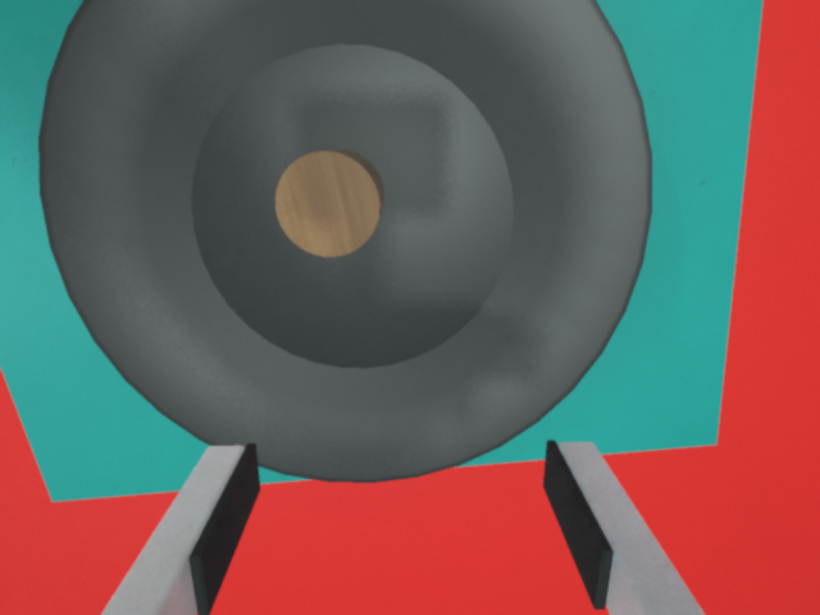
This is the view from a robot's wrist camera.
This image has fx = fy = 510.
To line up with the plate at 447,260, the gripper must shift right.
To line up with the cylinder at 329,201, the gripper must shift left.
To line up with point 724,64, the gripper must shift right.
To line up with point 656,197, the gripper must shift right.
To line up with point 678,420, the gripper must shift right.
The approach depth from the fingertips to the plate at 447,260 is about 5 inches.
